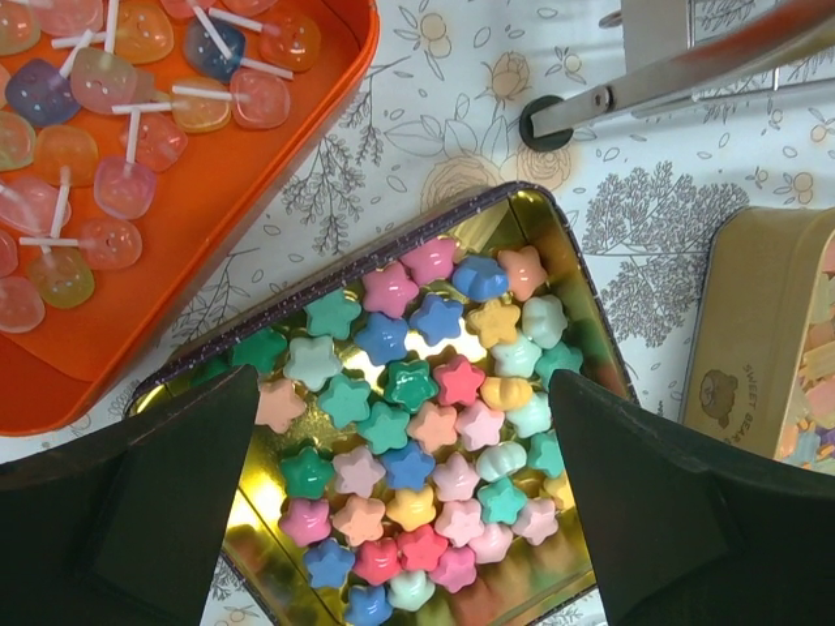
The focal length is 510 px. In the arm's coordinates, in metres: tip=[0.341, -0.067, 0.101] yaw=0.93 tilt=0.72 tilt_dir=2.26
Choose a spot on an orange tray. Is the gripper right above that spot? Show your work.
Orange tray: at (59, 365)
Going straight down, the gripper lands at: (371, 331)
Error right in the image ≈ -0.128 m
Error up in the image ≈ -0.013 m
Image right, in the arm's axes = (cos(yaw), sin(yaw)) = (cos(0.93), sin(0.93)) = (0.598, 0.802)
Image up, in the arm's axes = (-sin(yaw), cos(yaw)) = (-0.802, 0.598)
Move = error right × image right + error up × image up = -0.128 × (0.598, 0.802) + (-0.013) × (-0.802, 0.598) = (-0.066, -0.110) m
Goal = tip + move = (0.341, -0.067) + (-0.066, -0.110) = (0.275, -0.177) m
Length of the move = √((-0.066)² + (-0.110)²) = 0.128 m
Lined up (within 0.02 m)? 0.128 ≥ 0.02, so no
